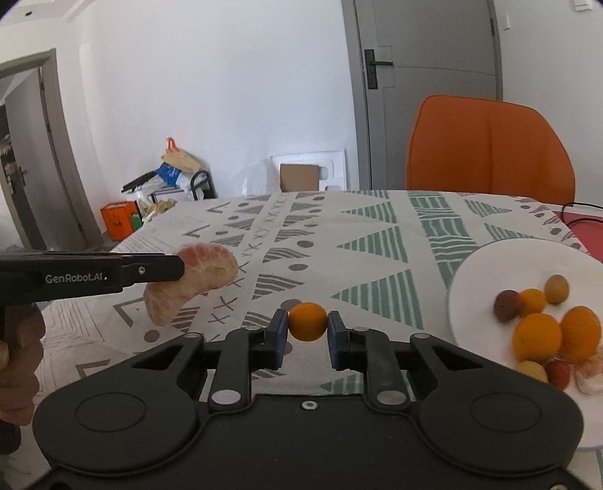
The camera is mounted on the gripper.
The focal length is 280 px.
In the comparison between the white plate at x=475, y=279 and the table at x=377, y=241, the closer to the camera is the white plate.
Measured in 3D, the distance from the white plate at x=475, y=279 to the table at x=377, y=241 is 130 millimeters.
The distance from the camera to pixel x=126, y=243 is 403 millimeters.
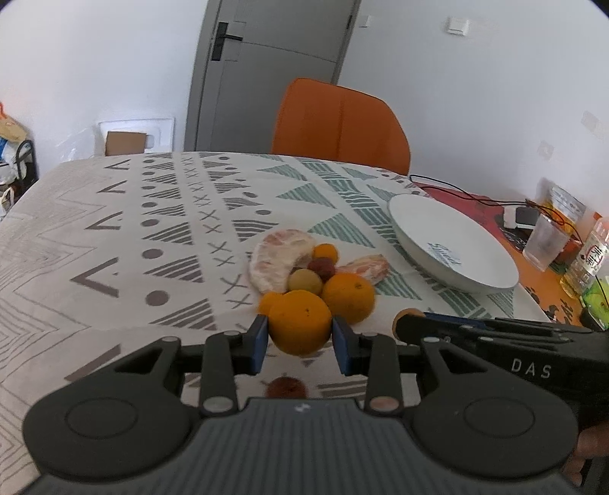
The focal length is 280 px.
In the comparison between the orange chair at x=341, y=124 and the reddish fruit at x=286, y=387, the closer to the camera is the reddish fruit.
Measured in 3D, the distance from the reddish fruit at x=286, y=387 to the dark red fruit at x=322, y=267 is 117 millimeters.
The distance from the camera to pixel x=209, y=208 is 300 millimeters.
